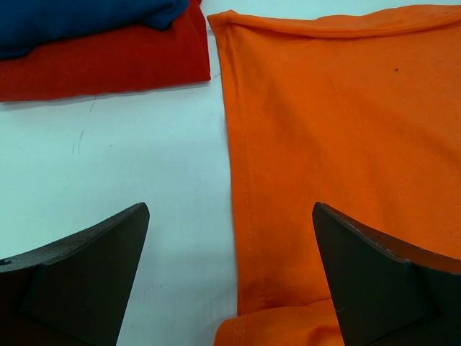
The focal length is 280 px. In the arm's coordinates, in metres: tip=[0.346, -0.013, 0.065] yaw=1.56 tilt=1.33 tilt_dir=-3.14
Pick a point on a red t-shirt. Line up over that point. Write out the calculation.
Red t-shirt: at (108, 65)
Where the gripper would land: (233, 236)
Error right in the image ≈ -0.102 m
Error up in the image ≈ 0.135 m
Image right, in the arm's axes = (cos(yaw), sin(yaw)) = (cos(1.56), sin(1.56)) = (0.011, 1.000)
Image up, in the arm's axes = (-sin(yaw), cos(yaw)) = (-1.000, 0.011)
Move = error right × image right + error up × image up = -0.102 × (0.011, 1.000) + 0.135 × (-1.000, 0.011) = (-0.136, -0.101) m
Goal = tip + move = (0.346, -0.013) + (-0.136, -0.101) = (0.210, -0.114) m
Distance to move = √((-0.136)² + (-0.101)²) = 0.169 m
Lined up already (within 0.02 m)? 0.169 ≥ 0.02, so no
